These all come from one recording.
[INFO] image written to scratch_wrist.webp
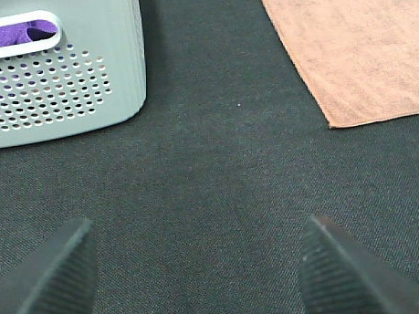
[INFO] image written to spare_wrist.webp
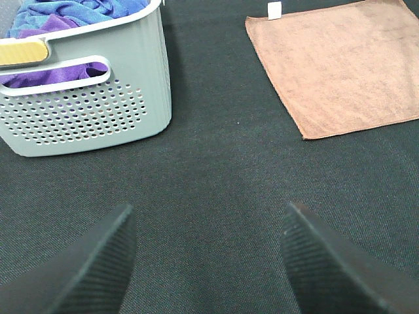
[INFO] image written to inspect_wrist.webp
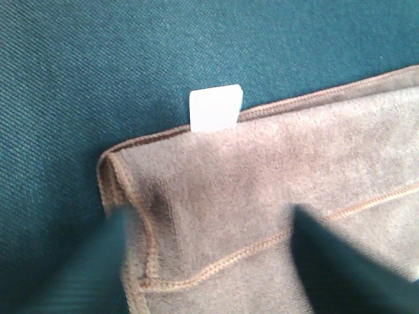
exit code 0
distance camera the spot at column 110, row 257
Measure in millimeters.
90
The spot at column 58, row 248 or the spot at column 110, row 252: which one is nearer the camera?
spot at column 110, row 252
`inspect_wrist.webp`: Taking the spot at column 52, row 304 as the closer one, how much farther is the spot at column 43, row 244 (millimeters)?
85
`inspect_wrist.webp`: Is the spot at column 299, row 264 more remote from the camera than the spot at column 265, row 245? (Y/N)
N
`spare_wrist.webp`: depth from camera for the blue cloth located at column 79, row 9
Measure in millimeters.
514
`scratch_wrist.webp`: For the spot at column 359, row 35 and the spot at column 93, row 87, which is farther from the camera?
spot at column 359, row 35
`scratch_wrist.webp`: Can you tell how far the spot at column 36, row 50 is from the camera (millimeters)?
359
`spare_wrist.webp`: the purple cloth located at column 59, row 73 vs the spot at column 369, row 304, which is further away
purple cloth located at column 59, row 73
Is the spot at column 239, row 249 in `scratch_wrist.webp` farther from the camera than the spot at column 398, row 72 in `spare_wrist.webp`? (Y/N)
N
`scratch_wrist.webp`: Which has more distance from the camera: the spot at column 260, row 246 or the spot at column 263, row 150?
spot at column 263, row 150
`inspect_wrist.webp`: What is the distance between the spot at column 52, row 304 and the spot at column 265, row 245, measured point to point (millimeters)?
138
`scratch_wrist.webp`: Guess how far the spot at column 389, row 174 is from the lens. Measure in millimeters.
432
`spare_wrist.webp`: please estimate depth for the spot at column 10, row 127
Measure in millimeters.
401
